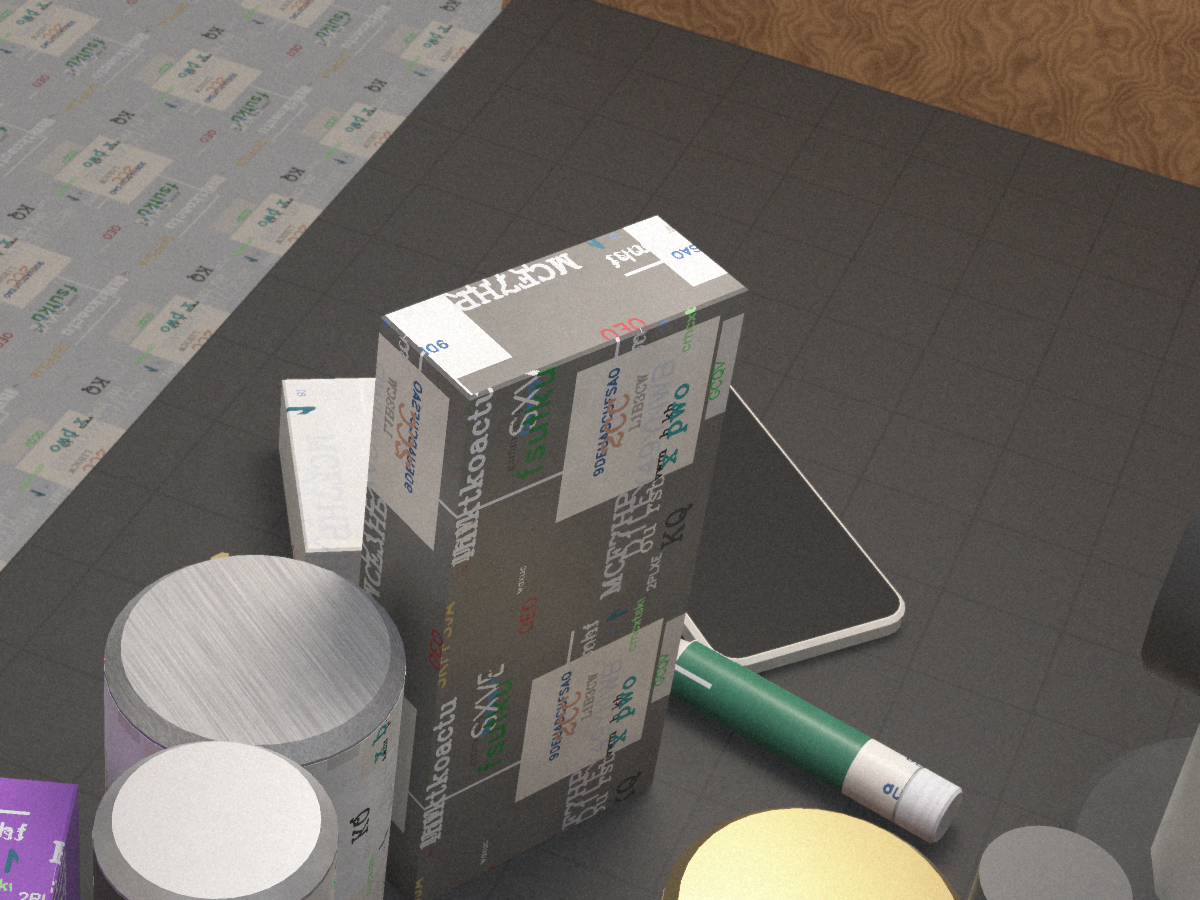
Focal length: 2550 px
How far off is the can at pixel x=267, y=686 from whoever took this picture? approx. 61.8 cm
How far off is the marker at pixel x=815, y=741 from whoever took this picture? approx. 75.6 cm
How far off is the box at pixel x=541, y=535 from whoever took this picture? approx. 64.3 cm
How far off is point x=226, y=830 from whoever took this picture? approx. 55.1 cm
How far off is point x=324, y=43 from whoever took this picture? approx. 226.4 cm
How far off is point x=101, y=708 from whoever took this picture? approx. 75.4 cm
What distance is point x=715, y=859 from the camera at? approx. 69.2 cm
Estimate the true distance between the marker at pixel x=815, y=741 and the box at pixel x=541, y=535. approx. 15.2 cm
